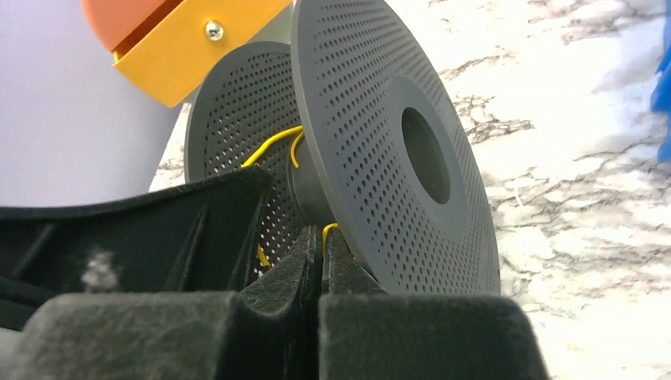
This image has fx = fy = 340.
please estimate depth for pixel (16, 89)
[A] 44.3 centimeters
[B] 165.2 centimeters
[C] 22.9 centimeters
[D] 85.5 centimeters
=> A
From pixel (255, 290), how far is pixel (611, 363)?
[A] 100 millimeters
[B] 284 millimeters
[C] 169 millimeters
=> B
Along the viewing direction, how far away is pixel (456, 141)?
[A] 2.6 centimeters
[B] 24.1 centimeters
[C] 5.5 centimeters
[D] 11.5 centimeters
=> B
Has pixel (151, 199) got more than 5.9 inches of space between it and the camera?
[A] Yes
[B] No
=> B
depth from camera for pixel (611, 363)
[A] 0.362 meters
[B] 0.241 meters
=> B
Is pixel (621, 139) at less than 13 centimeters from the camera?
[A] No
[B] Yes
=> A
